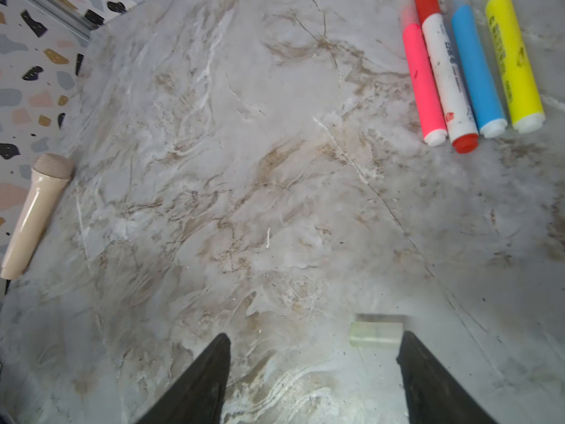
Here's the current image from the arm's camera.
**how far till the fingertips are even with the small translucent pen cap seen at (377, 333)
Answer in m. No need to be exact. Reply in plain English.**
0.05 m more.

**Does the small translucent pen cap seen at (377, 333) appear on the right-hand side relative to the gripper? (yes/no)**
Yes.

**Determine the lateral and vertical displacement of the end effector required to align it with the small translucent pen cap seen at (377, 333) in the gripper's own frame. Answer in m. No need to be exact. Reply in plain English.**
It's 0.04 m to the right and 0.06 m down in the gripper's frame.

